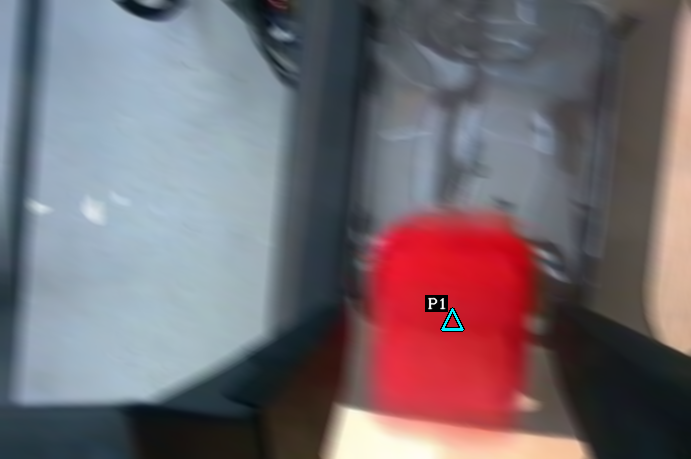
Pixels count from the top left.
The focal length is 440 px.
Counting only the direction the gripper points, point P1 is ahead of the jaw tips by 3 centimetres.
